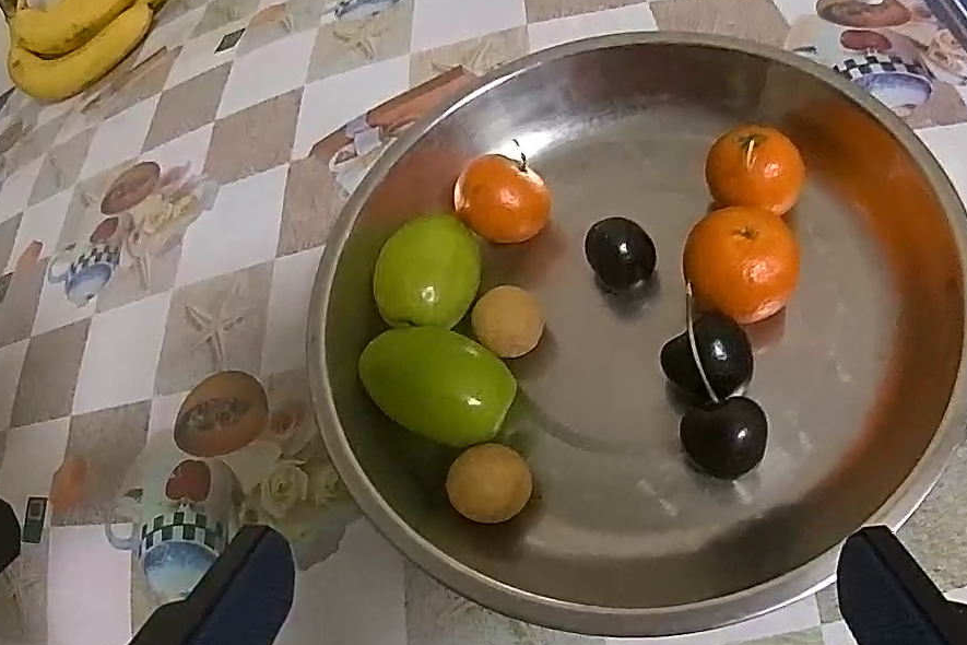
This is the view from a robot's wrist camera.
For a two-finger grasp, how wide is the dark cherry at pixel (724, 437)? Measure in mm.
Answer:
26 millimetres
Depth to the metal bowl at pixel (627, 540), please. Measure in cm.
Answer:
20.8 centimetres
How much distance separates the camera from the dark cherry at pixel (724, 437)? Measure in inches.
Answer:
7.6 inches
